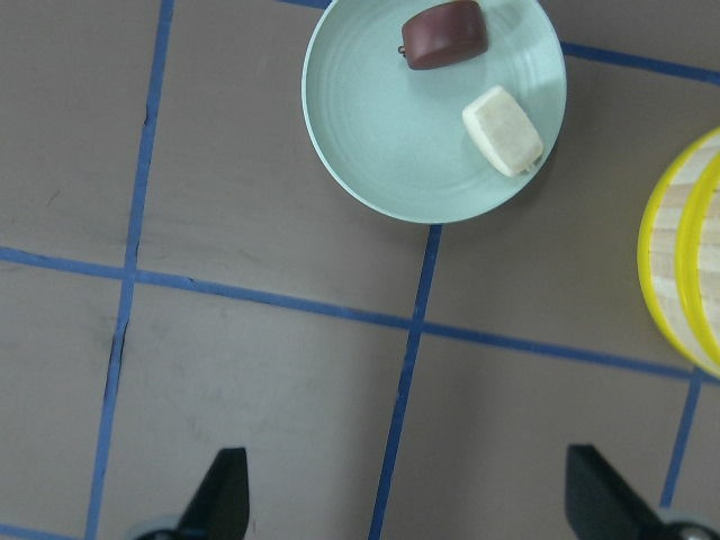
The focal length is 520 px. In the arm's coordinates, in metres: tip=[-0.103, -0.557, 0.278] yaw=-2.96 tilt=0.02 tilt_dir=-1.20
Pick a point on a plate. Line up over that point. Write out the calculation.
Plate: pixel (384, 120)
Where the gripper would land: (379, 314)
Gap right in the picture: about 0.004 m
Gap up in the picture: about 0.157 m
Picture right, in the arm's axes = (cos(yaw), sin(yaw)) = (cos(-2.96), sin(-2.96)) = (-0.984, -0.181)
Picture up, in the arm's axes = (-sin(yaw), cos(yaw)) = (0.181, -0.984)
Move = gap right * picture right + gap up * picture up = 0.004 * (-0.984, -0.181) + 0.157 * (0.181, -0.984) = (0.024, -0.155) m
Target = tip + move = (-0.103, -0.557) + (0.024, -0.155) = (-0.079, -0.712) m
Distance to move = sqrt(0.024^2 + (-0.155)^2) = 0.157 m
Lined up before the move (within 0.02 m)? 0.157 >= 0.02, so no
